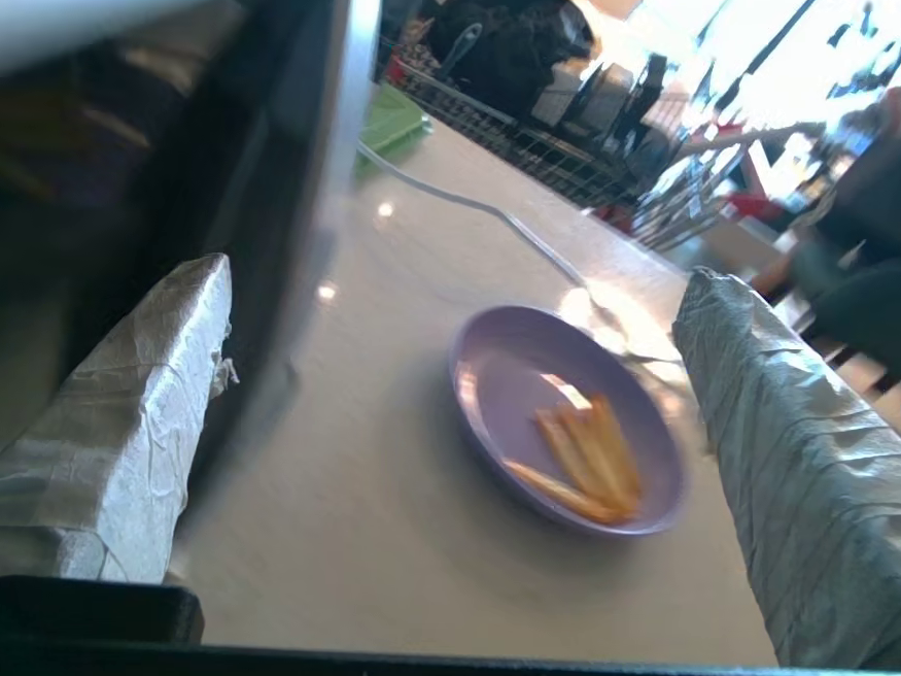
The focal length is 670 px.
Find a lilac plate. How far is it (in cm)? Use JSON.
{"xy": [524, 359], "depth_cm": 52.3}
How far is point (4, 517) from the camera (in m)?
0.071
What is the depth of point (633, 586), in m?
0.419
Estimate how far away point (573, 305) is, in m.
0.626
